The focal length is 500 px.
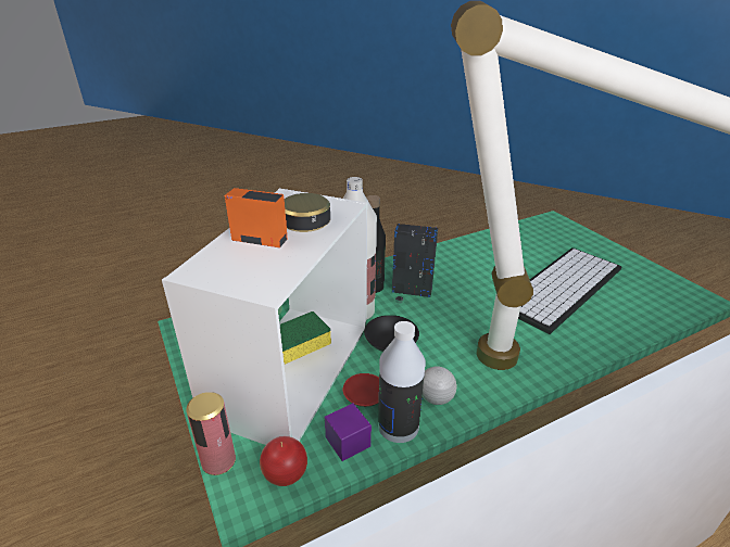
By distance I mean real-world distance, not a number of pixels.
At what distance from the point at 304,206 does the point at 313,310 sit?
336 millimetres

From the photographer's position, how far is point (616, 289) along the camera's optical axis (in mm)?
1192

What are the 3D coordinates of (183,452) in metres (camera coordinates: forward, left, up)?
(1.552, 0.577, -0.566)

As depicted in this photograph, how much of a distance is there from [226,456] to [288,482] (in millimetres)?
106

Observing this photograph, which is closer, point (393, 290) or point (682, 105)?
point (682, 105)

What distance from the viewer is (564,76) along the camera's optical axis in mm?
705

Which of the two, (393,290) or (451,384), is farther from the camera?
(393,290)

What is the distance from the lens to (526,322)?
107.9cm

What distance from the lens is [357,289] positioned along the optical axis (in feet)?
3.30

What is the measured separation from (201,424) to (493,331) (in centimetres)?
54.3

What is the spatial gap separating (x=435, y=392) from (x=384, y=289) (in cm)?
38.2

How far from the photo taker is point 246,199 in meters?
0.73

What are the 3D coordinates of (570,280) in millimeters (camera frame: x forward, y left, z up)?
(1191, -487, -17)

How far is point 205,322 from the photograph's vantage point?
700 millimetres

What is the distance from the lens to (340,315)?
3.475 ft

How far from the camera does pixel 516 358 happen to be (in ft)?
3.13

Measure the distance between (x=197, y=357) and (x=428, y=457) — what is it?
40.8cm

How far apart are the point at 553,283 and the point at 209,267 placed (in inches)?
32.09

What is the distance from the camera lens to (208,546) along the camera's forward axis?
51.45 inches

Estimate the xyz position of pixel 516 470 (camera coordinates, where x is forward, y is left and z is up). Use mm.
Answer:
(545, -165, -215)
